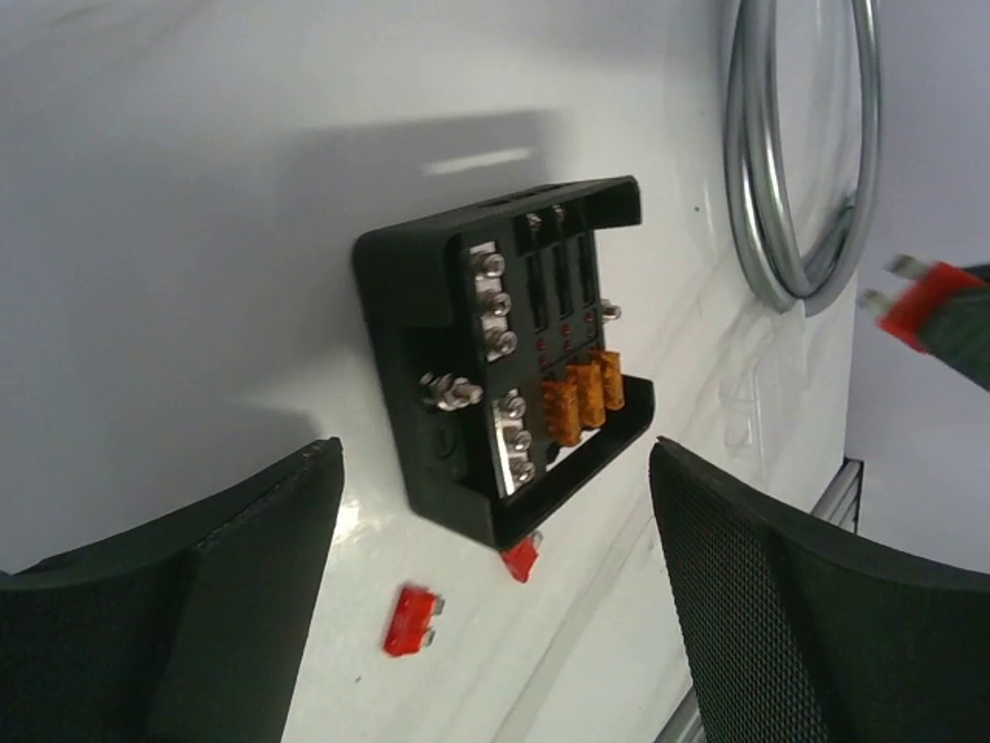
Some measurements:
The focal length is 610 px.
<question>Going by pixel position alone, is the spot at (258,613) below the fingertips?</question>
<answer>Yes.</answer>
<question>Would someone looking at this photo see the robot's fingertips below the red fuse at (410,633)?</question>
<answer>No.</answer>
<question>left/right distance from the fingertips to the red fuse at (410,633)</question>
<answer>Left: 19 mm.</answer>
